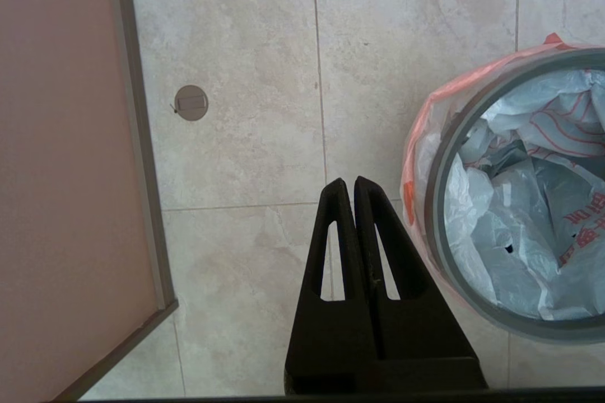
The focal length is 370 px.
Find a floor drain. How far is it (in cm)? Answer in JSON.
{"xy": [190, 99], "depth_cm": 62.6}
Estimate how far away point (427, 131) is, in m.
0.324
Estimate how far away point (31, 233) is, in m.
0.411
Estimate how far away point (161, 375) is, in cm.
71.8
